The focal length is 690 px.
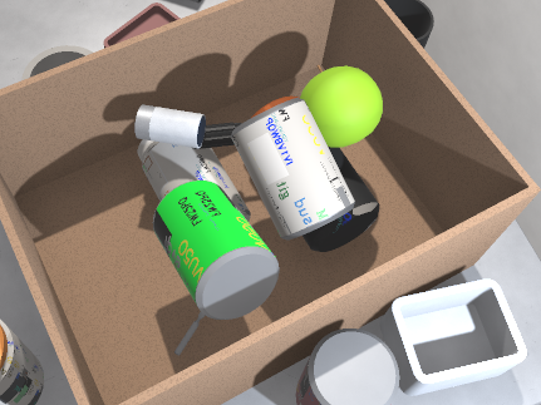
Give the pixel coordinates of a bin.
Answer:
(452, 336)

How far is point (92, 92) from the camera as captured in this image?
649mm

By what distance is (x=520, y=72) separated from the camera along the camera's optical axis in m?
1.069

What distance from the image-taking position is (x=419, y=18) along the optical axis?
791mm

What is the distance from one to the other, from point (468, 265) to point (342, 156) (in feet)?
0.563

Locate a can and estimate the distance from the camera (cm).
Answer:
[215, 250], 53.9 cm

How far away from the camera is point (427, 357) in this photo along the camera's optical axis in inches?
26.87

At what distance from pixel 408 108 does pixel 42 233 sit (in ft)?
1.304

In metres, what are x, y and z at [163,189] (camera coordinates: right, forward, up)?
(-0.106, 0.681, 0.013)

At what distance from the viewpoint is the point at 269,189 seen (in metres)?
0.600

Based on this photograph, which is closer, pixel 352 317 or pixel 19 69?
pixel 352 317

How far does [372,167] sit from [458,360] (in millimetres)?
223

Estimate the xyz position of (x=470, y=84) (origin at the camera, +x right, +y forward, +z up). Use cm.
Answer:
(34.6, 121.2, 20.5)

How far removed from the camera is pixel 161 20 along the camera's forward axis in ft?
2.782

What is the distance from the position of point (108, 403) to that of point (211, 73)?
13.60 inches

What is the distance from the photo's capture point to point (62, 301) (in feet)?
2.236

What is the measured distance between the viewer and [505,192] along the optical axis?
2.018 ft
